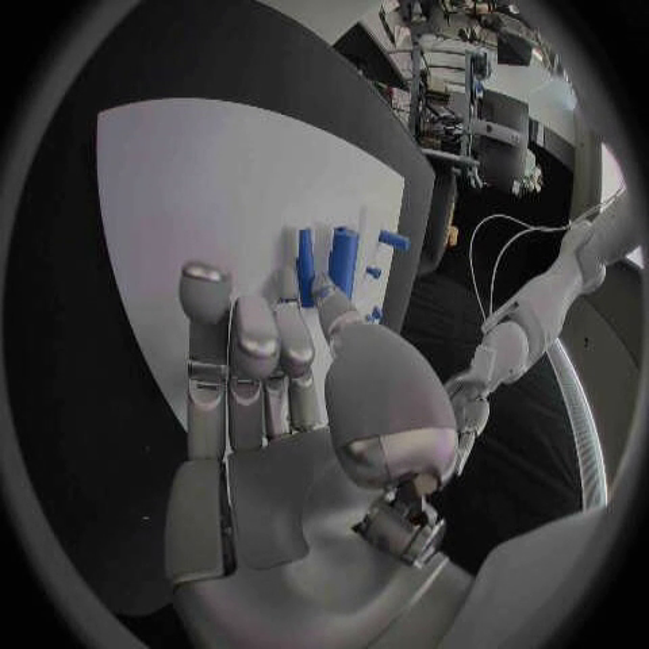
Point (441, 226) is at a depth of 1172 mm.
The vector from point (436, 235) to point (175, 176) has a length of 1616 mm.
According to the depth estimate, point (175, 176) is 62 mm from the camera.
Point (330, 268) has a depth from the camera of 165 mm.
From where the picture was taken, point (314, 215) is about 146 mm away.
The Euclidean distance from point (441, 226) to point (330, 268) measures 1501 mm.
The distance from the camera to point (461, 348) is 1503 mm.
